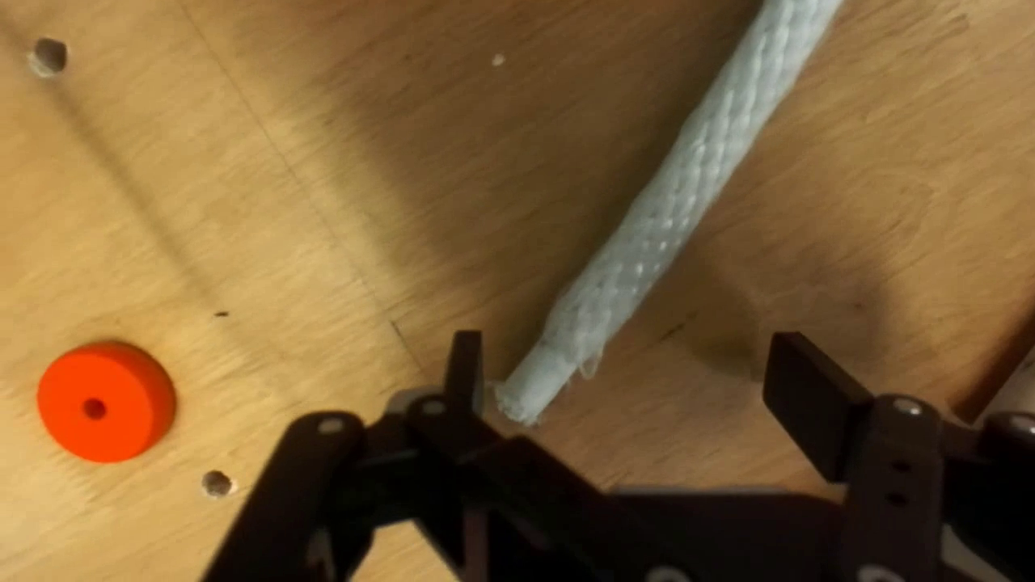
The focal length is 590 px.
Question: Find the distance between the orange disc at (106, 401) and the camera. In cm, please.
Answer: Roughly 17.6 centimetres.

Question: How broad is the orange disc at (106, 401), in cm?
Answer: About 3.8 centimetres, judging by the image.

